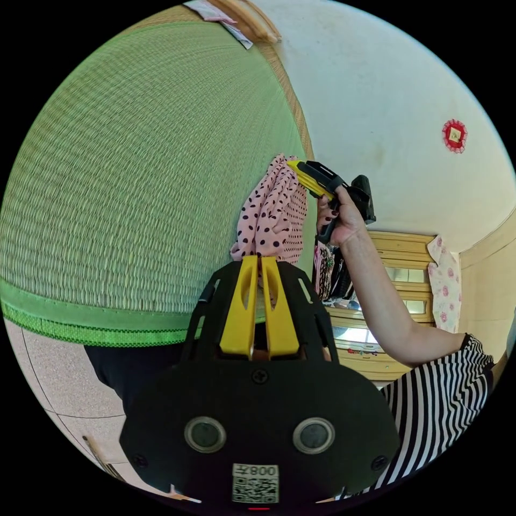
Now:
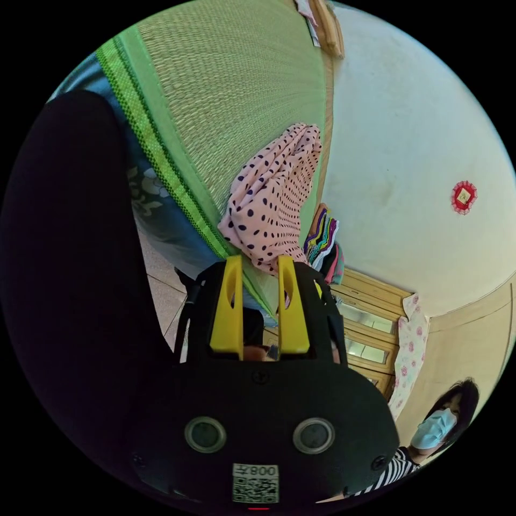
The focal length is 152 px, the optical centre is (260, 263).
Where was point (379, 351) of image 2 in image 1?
[418, 302]
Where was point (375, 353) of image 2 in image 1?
[415, 305]
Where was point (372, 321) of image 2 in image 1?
[406, 274]
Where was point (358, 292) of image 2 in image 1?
[383, 251]
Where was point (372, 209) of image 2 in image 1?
[371, 172]
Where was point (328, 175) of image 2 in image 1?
[315, 155]
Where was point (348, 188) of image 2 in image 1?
[339, 161]
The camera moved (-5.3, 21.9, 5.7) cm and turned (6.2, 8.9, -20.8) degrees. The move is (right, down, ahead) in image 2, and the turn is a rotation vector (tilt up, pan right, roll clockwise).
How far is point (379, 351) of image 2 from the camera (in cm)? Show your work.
In image 1: (418, 302)
Lens distortion: too large to triangulate
Depth by eye ≈ 172.4 cm
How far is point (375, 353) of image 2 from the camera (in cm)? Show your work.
In image 1: (415, 305)
Lens distortion: too large to triangulate
Depth by eye ≈ 172.4 cm
